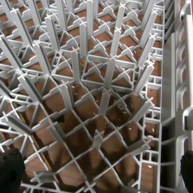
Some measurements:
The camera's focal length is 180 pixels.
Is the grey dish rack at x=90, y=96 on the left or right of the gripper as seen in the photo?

Left

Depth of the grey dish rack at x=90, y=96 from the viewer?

285 millimetres

